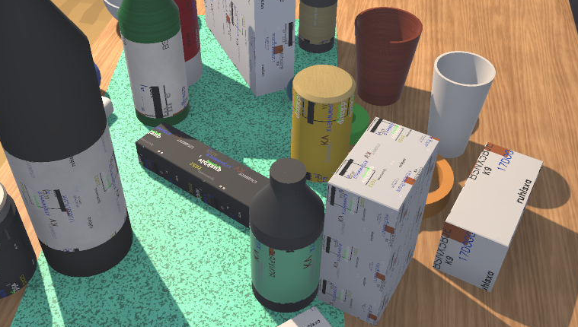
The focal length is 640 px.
So how far away from us is the cup at <458, 99> in this picture (millimetres)? 698
What distance separates the spot at pixel <319, 159> from the camera (millimetres)? 702
Is the can at <321, 119> less than 500 millimeters out from the lens? no
